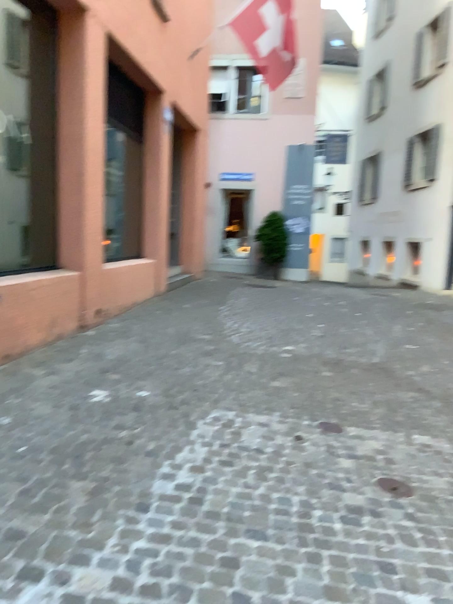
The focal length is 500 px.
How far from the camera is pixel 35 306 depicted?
15.1 feet

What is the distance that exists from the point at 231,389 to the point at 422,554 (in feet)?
6.97

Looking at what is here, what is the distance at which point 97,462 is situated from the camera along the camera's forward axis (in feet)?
8.73

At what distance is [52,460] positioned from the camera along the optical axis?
2633 mm

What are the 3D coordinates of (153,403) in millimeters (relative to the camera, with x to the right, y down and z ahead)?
(-520, 778, 3605)

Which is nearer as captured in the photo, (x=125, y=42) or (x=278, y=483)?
(x=125, y=42)

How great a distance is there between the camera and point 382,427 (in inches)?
144

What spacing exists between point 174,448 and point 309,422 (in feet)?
3.66

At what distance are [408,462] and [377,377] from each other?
181cm

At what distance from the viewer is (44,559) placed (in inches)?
73.6

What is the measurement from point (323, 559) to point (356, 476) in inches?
33.5

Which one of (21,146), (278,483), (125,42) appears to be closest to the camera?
(125,42)

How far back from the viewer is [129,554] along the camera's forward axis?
196 centimetres

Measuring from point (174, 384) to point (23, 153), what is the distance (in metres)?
2.59

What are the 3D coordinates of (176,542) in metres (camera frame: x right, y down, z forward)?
(-0.20, 1.02, 2.07)

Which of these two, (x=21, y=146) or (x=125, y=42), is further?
(x=21, y=146)

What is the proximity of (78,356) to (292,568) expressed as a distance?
3.04 meters

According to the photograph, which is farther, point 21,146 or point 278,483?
point 21,146

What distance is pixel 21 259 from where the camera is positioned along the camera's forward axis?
4.79 meters

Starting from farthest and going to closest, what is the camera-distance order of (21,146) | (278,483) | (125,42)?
(21,146)
(278,483)
(125,42)

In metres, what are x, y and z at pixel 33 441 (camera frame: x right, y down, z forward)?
(-1.08, 0.82, 2.82)

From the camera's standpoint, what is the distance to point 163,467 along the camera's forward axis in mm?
2691

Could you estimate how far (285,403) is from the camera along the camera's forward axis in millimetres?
3934
